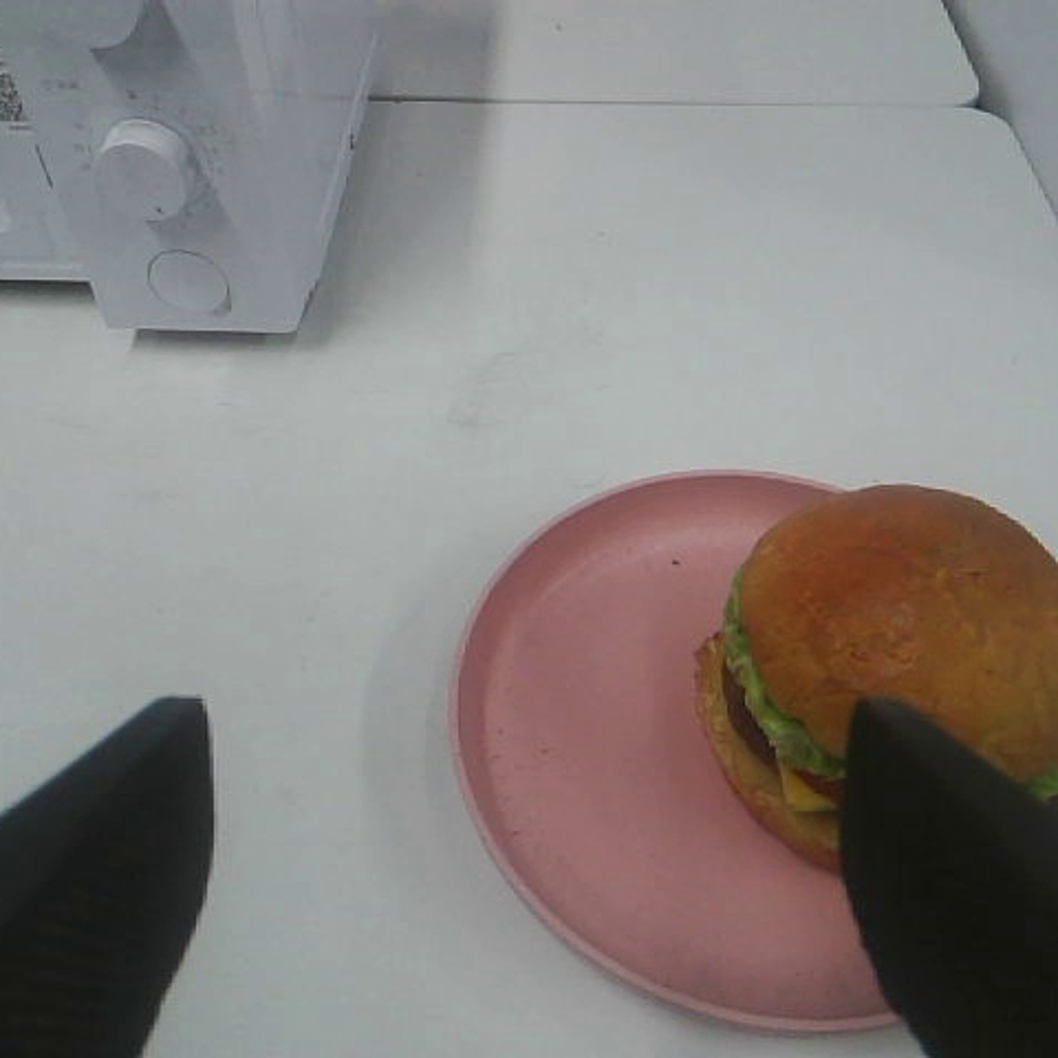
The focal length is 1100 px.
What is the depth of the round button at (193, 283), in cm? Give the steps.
Physical size ≈ 3.5 cm
Edge pixels: (150, 283), (228, 283)
Apparent size = 228 - 150 = 78 px
Distance = focal length * physical size / apparent size = 1100 * 3.5 / 78 = 49.4 cm
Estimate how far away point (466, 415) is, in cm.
51.1
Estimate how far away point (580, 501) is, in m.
0.479
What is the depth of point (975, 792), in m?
0.097
